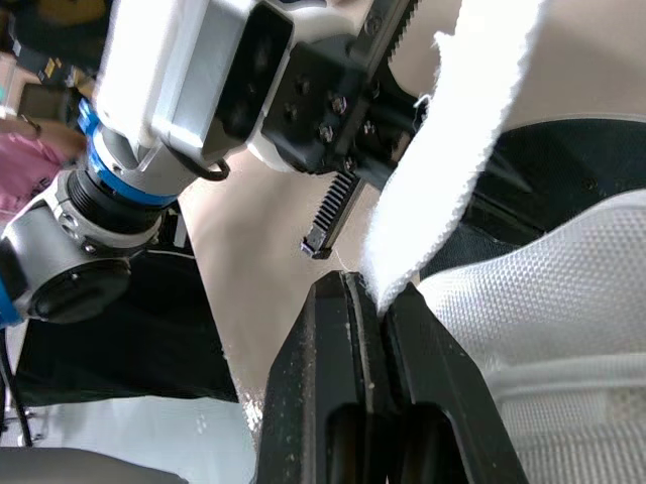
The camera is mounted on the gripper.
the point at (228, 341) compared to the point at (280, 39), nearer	The point at (280, 39)
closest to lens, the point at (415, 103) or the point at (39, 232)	The point at (415, 103)
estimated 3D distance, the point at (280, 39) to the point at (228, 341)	25 cm
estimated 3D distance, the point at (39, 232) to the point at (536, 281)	26 cm
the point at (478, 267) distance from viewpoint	13 cm
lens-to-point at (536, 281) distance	11 cm
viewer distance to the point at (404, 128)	13 cm
